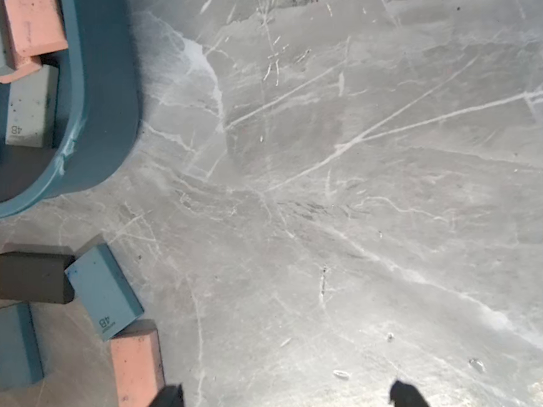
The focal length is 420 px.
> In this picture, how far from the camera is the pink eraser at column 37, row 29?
Its depth is about 223 mm.
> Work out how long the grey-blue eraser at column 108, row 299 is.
I'd say 45 mm.
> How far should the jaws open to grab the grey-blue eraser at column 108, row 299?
Close to 27 mm.
